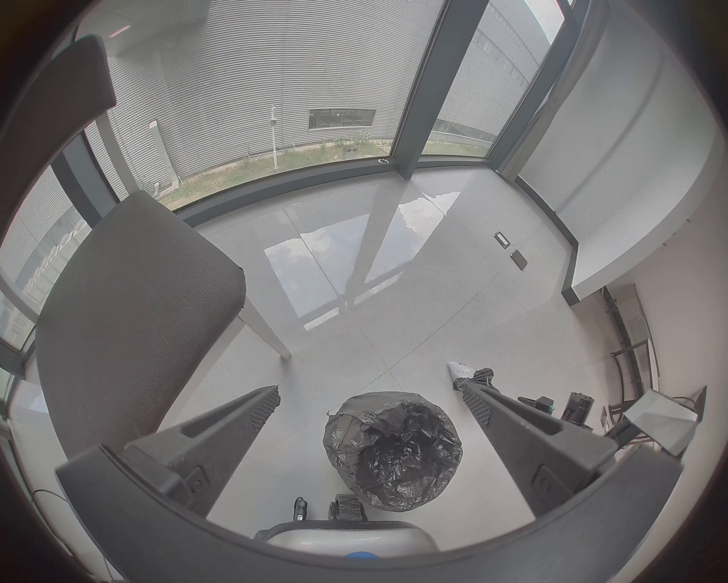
Prompt: In the actual world, the surface at (380, 419) is how far from the surface at (315, 221) (cm)? Reply in plain English.
Response: I get 75.6 centimetres.

Prompt: Which of the surface at (262, 152) or the surface at (389, 147) is the shorter distance from the camera? Reply in plain English.
Response: The surface at (262, 152) sits closer.

Prompt: The surface at (201, 301) from the surface at (262, 152), distance (cm)? Reply in plain English.
Response: Looks like 84.7 centimetres.

Prompt: What's the distance to the surface at (361, 251) from the camera position (cm)? Reply in plain English.
Response: Close to 78.1 centimetres.

Prompt: Is the surface at (288, 363) more than 40 centimetres from where the picture was taken? Answer yes or no.
Response: yes

